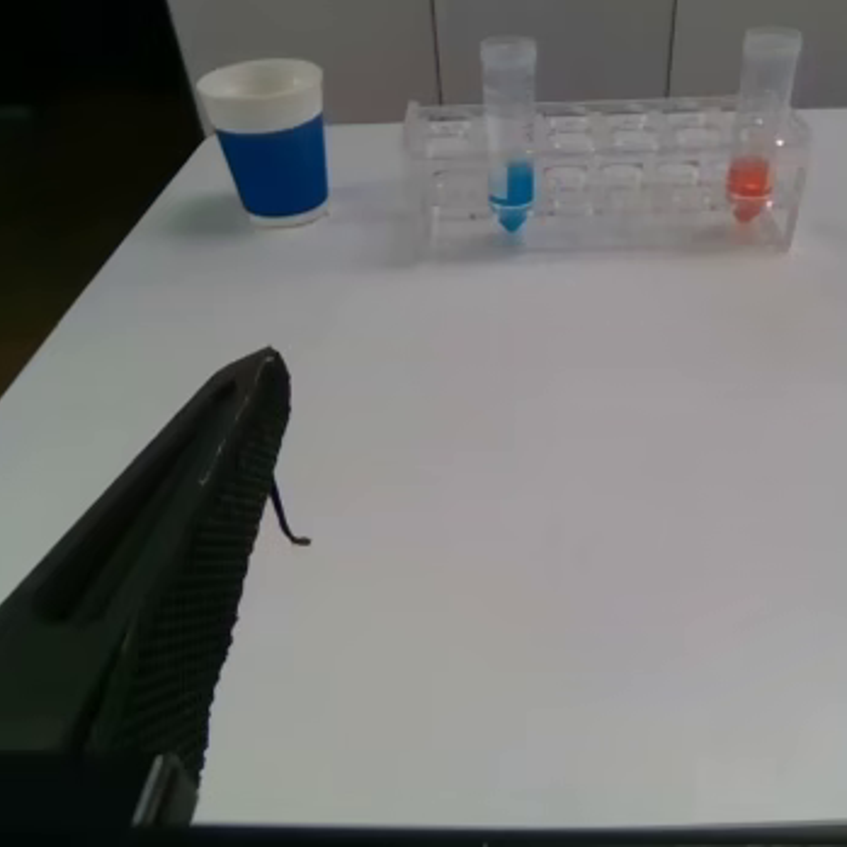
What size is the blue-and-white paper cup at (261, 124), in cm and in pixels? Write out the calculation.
True span: about 10.6 cm
Edges: (258, 62), (267, 224)
Span in pixels = sqrt((267 - 258)^2 + (224 - 62)^2) = 162 px
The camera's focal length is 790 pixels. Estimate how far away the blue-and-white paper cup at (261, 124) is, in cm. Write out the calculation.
Depth = focal length * true span / span in pixels = 790 * 10.6 / 162 = 51.7 cm
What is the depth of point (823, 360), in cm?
40.0
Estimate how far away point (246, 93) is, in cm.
51.3
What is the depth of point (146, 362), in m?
0.415
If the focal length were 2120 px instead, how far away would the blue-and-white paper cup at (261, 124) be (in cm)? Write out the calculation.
Depth = focal length * true span / span in pixels = 2120 * 10.6 / 162 = 138.7 cm
